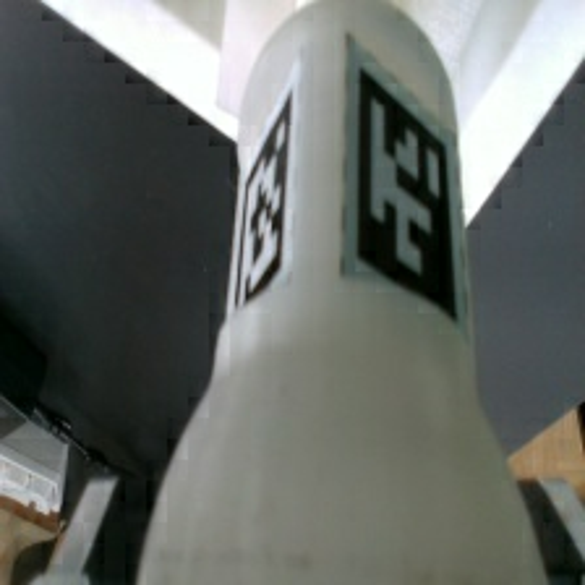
Input: What's the 3D distance the spot at 505,48 to the spot at 199,173? In inches, please. Leave out the unit.
Output: 5.8
Input: Let me know the depth of the spot at 84,50. In inches, please. Leave out the unit.
Output: 7.6
Input: farther from camera: the spot at 562,155 or the spot at 11,278?
Output: spot at 11,278
Input: What's the depth to the spot at 505,48? In inches, please. Leave out the unit.
Output: 5.3
